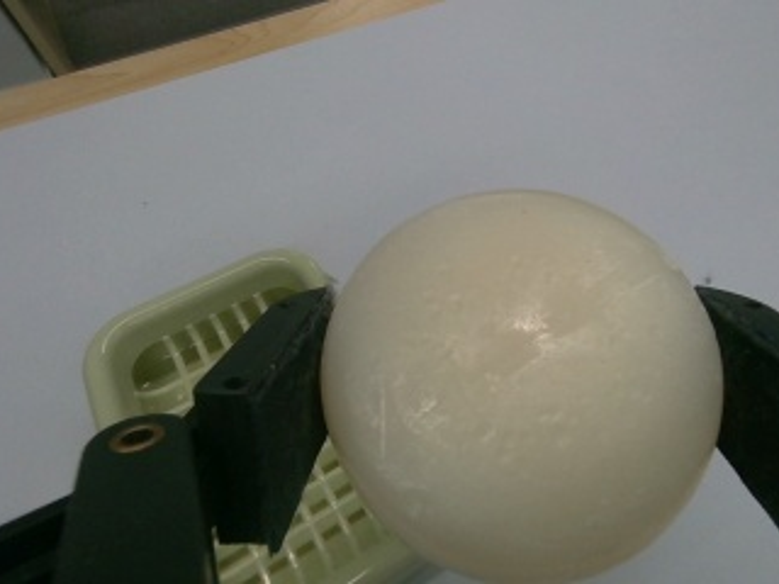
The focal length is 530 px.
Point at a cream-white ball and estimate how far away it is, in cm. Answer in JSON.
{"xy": [522, 358], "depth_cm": 7.2}
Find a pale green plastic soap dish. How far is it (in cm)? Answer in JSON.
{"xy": [152, 351], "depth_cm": 18.9}
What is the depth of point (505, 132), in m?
0.288
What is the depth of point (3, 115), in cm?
29.8
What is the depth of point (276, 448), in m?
0.071
